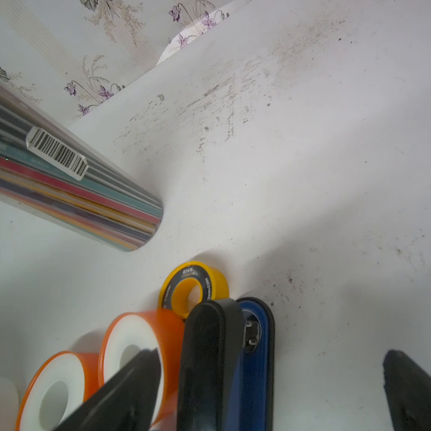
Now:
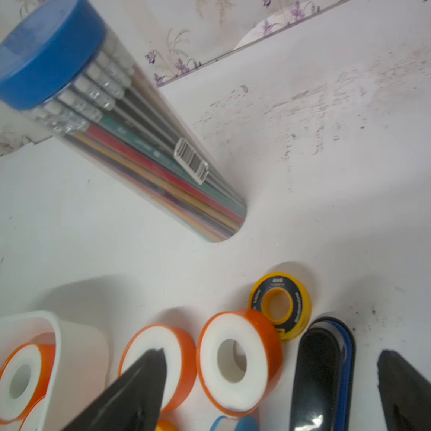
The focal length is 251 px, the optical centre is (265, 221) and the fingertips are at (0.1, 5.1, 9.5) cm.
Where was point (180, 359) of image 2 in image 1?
[83, 384]
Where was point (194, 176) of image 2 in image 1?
[67, 170]
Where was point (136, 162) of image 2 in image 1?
out of view
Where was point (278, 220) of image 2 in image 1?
[194, 212]
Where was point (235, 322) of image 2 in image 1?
[133, 324]
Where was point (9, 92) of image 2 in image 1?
out of view
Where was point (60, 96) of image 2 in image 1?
out of view
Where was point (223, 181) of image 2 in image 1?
[124, 180]
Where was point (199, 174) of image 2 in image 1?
[74, 168]
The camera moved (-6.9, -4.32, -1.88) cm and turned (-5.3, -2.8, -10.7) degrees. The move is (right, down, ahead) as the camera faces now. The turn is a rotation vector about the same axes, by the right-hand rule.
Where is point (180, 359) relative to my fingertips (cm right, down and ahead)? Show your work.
In image 1: (83, 384)
Lens distortion: small
Corrected for the turn = (83, 384) rotated by (5.3, 2.8, 10.7) degrees = (86, 316)
Shift in x = 86 - 180 = -94 px
Pixels from centre = 86 - 265 = -179 px
Depth = (focal length * move right - pixels from centre * move ahead) / shift = (251 * (-6.9) - (-179) * (-1.88)) / (-94) = (-1731.9 - 336.52) / (-94) = -2068.42 / (-94) = 22.0 cm
Right of the camera ~ -7.4 cm
Down from the camera ~ 11.3 cm
Offset = (right, down, depth) - fingertips = (-7.4, 11.3, 22.0) - (0.1, 5.1, 9.5) = (-7.5, 6.2, 12.5) cm
Would closing now pinch that exact spot? no
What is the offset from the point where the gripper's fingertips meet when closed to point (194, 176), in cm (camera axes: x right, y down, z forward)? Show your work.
In image 1: (67, 170)
Lens distortion: small
Corrected for the turn = (67, 170) rotated by (5.3, 2.8, 10.7) degrees = (95, 113)
Shift in x = 95 - 194 = -99 px
Pixels from centre = 95 - 265 = -170 px
Depth = (focal length * move right - pixels from centre * move ahead) / shift = (251 * (-6.9) - (-170) * (-1.88)) / (-99) = (-1731.9 - 319.6) / (-99) = -2051.5 / (-99) = 20.7 cm
Right of the camera ~ -5.8 cm
Down from the camera ~ -3.5 cm
Offset = (right, down, depth) - fingertips = (-5.8, -3.5, 20.7) - (0.1, 5.1, 9.5) = (-5.9, -8.6, 11.2) cm
Would closing now pinch that exact spot? no
